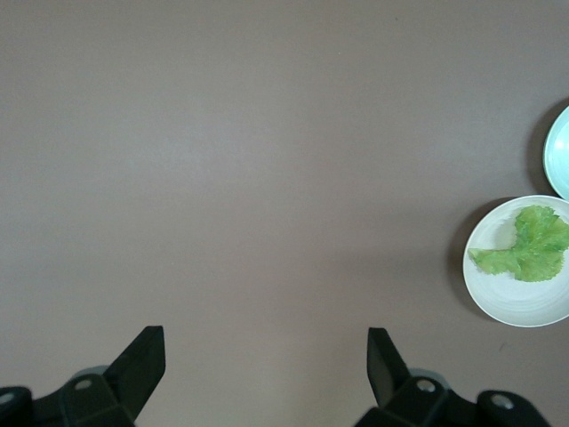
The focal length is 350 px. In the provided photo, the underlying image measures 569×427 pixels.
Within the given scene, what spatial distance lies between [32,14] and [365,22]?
0.58 m

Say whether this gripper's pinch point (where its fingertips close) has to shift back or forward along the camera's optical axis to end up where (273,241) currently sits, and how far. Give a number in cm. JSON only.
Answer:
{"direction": "forward", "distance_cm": 45.5}

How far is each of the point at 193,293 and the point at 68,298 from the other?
24.7 cm

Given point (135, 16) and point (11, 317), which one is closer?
point (135, 16)

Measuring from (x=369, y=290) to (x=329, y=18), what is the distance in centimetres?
47.3

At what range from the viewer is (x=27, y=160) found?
62.8cm

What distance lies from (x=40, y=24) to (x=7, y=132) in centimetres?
20.1

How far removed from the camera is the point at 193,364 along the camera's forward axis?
65.5 cm

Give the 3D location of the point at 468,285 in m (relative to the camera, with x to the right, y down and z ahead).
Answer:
(0.307, 0.115, 0.581)

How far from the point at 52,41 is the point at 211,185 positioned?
375 millimetres

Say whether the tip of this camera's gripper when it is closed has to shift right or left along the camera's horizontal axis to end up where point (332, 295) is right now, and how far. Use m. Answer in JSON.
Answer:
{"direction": "right", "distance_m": 0.091}

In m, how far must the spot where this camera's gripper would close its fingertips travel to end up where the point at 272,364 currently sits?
0.53

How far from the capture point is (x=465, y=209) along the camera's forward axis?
0.59m

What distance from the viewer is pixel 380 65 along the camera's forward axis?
0.58m

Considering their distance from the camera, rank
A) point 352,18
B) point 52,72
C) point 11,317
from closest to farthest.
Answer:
point 352,18 < point 52,72 < point 11,317

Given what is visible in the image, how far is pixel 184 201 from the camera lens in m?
0.62

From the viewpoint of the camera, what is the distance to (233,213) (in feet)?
2.03

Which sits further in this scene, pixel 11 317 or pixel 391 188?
pixel 11 317

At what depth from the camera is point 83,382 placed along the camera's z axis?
105 millimetres

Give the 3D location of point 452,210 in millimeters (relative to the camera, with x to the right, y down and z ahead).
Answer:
(287, -12, 595)

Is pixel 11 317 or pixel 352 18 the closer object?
pixel 352 18

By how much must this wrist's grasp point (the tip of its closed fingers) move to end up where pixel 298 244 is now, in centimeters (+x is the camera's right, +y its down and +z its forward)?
(3.0, -1.4, 45.3)

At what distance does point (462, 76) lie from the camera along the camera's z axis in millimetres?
571

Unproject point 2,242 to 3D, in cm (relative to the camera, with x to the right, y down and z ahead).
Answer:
(-54.2, 4.8, 64.9)

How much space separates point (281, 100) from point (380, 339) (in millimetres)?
522

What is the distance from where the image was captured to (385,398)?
0.12m

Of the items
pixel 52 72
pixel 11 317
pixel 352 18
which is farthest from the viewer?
pixel 11 317
